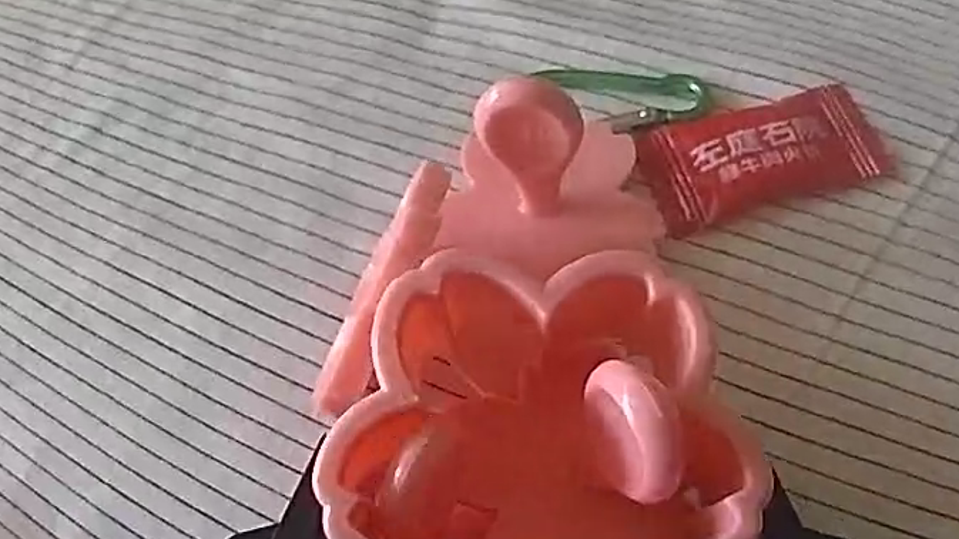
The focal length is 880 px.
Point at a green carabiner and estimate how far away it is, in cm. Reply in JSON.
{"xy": [666, 94], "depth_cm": 17.6}
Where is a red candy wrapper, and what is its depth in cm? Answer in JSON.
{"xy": [720, 166], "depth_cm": 16.3}
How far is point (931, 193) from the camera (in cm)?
15.7
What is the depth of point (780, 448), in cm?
13.0
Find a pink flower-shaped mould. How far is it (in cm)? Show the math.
Pixel: (539, 468)
Edges: (316, 491), (745, 431)
Span in pixels = sqrt((745 - 316)^2 + (491 - 431)^2) = 433 px
Physical span ≈ 4.8 cm
Depth = focal length * physical span / span in pixels = 880 * 4.8 / 433 = 9.8 cm
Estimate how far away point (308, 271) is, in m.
0.162
